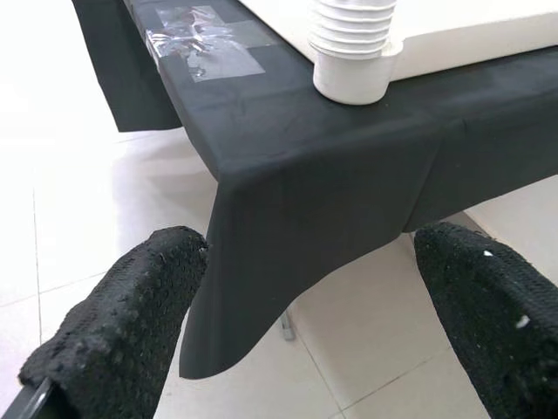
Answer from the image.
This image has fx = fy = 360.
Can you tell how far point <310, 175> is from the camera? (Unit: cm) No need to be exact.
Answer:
I'd say 22 cm.
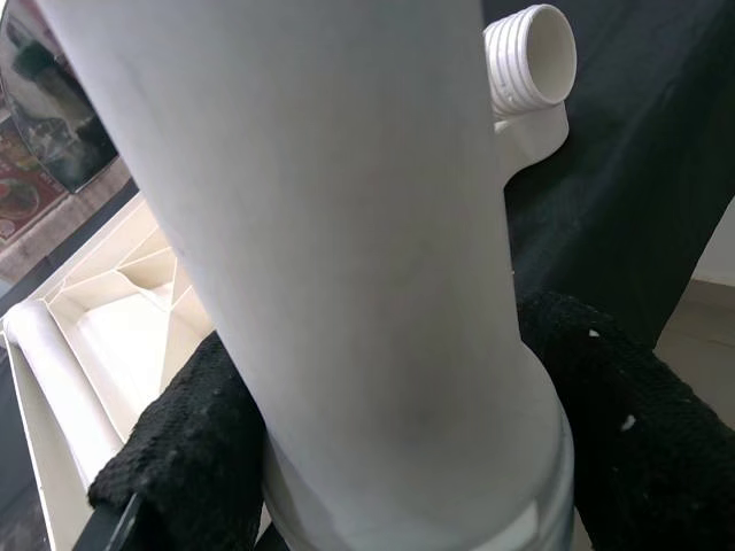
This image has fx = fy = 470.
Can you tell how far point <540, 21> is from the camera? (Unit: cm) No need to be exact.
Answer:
I'd say 25 cm.
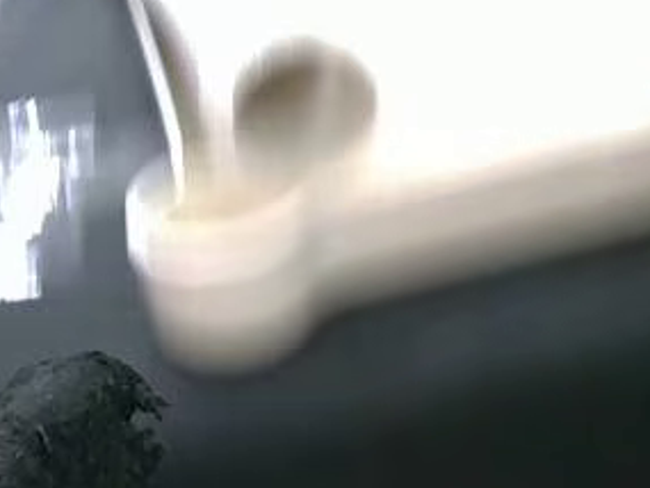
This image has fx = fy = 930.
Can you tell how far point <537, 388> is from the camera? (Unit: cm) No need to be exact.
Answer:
I'd say 28 cm.
